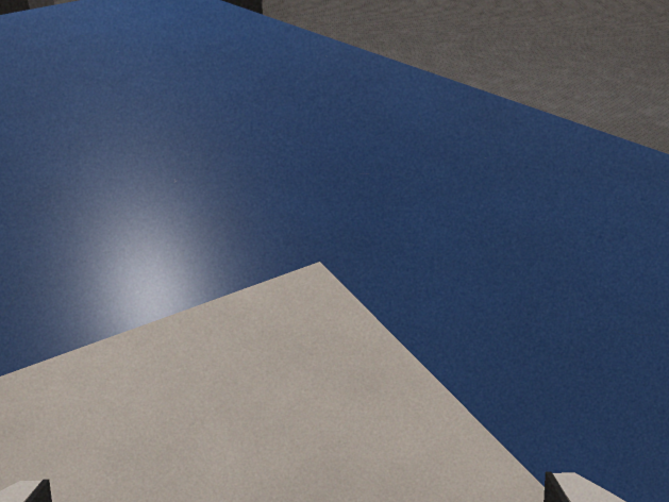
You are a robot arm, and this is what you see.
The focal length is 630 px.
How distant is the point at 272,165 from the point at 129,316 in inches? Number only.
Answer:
6
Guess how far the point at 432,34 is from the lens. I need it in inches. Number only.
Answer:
109
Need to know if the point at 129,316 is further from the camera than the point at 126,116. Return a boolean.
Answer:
False
